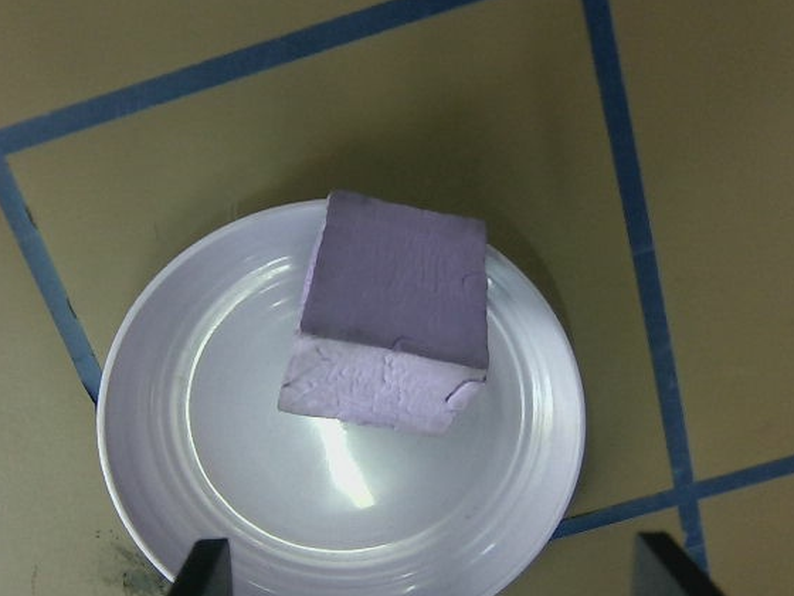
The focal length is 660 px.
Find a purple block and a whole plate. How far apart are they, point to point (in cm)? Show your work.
Purple block: at (393, 312), depth ≈ 20.0 cm
Whole plate: at (173, 539), depth ≈ 28.5 cm
Gap across the image ≈ 13.6 cm
Depth gap = 28.5 − 20.0 = 8.5 cm
Total distance = √(gap across the image² + depth gap²) = √(13.6² + 8.5²) = 16.0 cm
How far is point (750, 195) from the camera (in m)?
0.269
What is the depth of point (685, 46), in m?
0.252
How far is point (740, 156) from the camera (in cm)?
26.4
